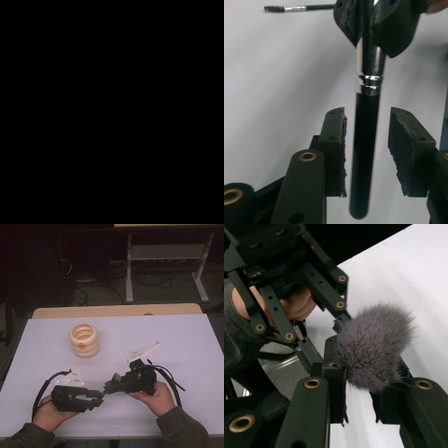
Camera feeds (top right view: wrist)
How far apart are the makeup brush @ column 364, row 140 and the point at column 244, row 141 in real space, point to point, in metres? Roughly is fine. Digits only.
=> 0.13
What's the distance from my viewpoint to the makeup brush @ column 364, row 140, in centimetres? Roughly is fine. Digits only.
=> 10
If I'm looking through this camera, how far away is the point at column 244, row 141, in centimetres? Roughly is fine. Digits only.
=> 18
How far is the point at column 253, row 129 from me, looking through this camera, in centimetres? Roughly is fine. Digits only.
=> 19
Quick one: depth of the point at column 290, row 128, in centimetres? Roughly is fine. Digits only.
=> 20
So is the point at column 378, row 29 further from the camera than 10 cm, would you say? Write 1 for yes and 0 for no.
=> 0
